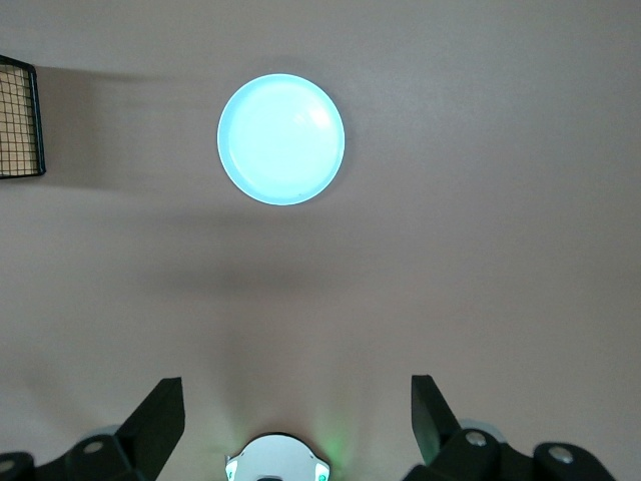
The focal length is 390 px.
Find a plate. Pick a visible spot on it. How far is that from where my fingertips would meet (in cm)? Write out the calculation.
Where the fingertips would meet: pixel (297, 383), depth ≈ 16.4 cm
Plate: pixel (281, 134), depth ≈ 56.7 cm
Forward = object depth - fingertip depth = 56.7 - 16.4 = 40.3 cm
Right of the fingertips ≈ -4.9 cm
Down from the fingertips ≈ -21.7 cm
Straight-line distance = √(forward² + right² + down²) = √(40.3² + (-4.9)² + (-21.7)²) = 46.0 cm
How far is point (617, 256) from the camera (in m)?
0.603
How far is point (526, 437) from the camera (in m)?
0.687
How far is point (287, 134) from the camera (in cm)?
56.7
